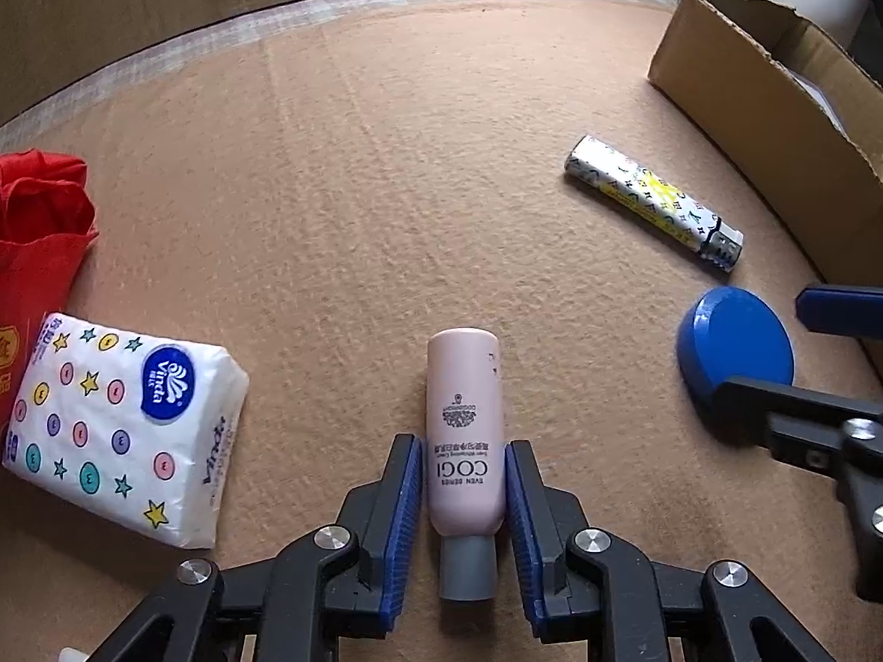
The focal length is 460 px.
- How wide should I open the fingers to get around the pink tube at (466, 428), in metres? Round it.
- ~0.02 metres
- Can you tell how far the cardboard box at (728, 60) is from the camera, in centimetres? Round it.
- ~17 centimetres
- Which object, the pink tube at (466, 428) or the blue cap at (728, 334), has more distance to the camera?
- The blue cap
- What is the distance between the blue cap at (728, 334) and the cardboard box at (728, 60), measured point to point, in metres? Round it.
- ~0.14 metres
